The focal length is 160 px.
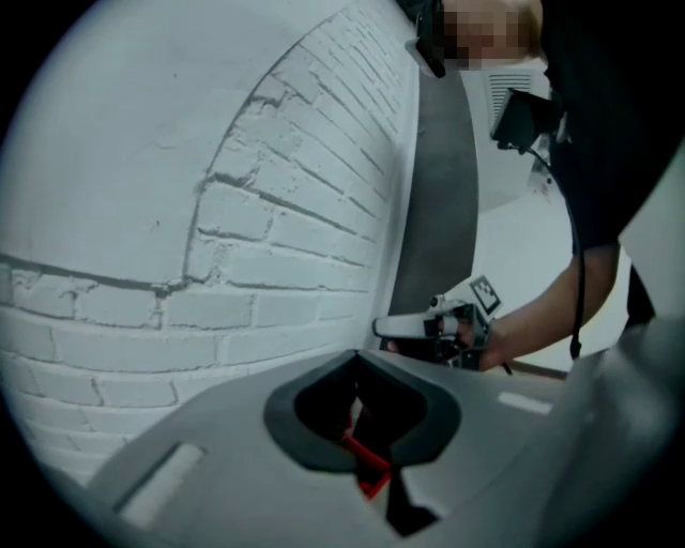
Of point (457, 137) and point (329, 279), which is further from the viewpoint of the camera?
point (457, 137)

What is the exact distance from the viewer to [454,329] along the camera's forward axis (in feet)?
0.559

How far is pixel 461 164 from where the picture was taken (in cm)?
35.4

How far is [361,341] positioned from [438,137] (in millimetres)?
695

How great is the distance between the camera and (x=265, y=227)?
0.205m

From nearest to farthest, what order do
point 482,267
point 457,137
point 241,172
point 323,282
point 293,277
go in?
1. point 241,172
2. point 293,277
3. point 323,282
4. point 457,137
5. point 482,267

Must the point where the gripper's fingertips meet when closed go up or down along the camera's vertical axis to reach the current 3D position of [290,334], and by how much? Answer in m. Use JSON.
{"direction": "down", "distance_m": 0.055}

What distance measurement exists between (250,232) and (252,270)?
5.0cm

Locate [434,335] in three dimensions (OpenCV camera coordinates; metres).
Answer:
(0.100, 0.073, 0.167)

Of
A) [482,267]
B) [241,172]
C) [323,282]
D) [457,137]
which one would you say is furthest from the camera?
[482,267]

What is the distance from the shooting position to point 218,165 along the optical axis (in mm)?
140

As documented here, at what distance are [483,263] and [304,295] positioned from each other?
3.372 m

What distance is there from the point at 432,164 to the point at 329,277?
0.469 meters

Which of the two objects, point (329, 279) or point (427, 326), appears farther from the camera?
point (329, 279)

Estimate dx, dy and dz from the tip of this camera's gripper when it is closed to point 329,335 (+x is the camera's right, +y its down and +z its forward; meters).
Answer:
(-0.048, 0.085, 0.229)

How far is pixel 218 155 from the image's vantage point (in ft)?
0.446

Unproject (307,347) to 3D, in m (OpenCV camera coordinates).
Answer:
(-0.078, 0.148, 0.297)

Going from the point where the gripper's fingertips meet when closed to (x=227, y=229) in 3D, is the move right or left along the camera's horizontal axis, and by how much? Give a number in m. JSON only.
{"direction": "left", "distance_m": 0.154}

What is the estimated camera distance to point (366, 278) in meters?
0.409

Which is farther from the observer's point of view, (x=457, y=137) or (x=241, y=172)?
(x=457, y=137)

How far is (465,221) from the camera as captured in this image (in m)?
0.352

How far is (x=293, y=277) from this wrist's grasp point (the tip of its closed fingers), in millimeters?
177

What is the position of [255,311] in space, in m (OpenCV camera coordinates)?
(-0.133, 0.057, 0.212)

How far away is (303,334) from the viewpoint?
0.285 m

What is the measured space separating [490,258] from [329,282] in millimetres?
3375

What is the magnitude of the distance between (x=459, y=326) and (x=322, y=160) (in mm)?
332

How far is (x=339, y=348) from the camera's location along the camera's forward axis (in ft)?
1.228
